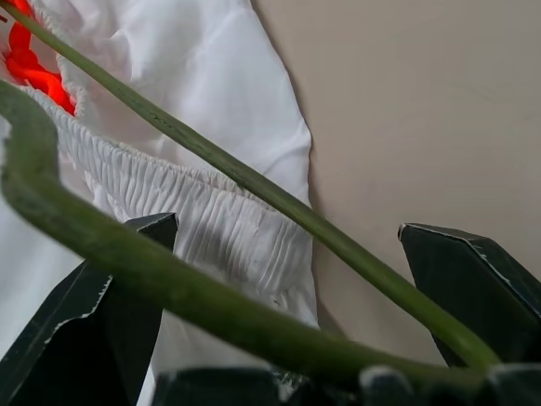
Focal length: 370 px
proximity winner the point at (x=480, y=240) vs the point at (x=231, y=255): the point at (x=480, y=240)
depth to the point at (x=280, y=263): 0.10 m
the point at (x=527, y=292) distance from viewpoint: 0.06 m
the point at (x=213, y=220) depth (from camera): 0.10 m
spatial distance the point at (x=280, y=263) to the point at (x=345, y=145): 0.06 m
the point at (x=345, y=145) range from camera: 0.14 m
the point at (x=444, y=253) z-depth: 0.08 m
